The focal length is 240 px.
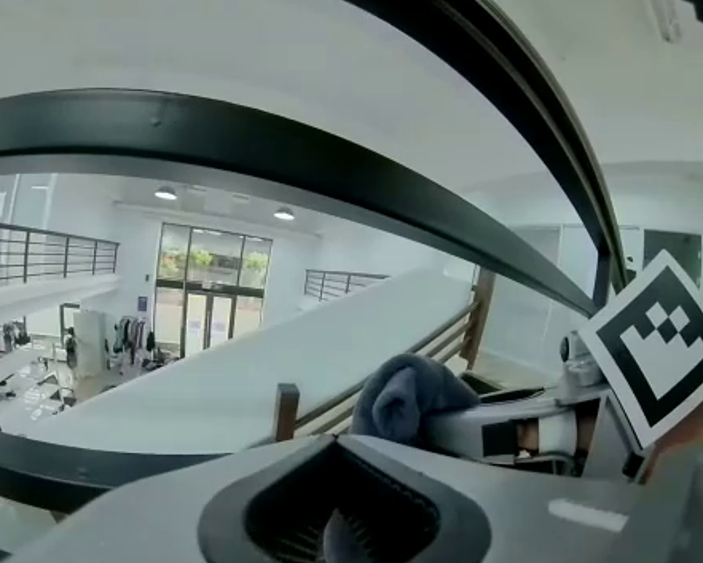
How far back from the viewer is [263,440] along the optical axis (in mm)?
1533

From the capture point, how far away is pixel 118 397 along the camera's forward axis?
1102mm

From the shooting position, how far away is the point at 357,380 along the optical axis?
73.75 inches

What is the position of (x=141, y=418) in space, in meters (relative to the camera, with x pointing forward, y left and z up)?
(1.164, 1.480, -0.926)

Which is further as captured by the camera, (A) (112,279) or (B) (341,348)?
(A) (112,279)

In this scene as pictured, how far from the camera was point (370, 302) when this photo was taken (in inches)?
75.23

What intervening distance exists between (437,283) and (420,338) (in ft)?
1.806

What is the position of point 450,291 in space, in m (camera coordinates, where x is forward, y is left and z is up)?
(2.337, -0.980, -0.080)

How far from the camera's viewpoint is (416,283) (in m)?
2.125

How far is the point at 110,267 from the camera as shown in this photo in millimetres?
5164

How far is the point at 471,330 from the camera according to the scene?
247.9 cm

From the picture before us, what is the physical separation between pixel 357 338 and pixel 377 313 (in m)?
0.260

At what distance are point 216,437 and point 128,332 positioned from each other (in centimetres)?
681.0

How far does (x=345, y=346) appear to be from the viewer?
1.813 m

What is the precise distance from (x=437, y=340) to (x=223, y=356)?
1.911 m

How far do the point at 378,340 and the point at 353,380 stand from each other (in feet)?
1.285

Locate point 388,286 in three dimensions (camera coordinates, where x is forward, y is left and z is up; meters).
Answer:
(1.985, -0.301, -0.036)

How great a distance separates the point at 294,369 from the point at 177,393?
849mm

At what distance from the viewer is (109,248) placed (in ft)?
16.521
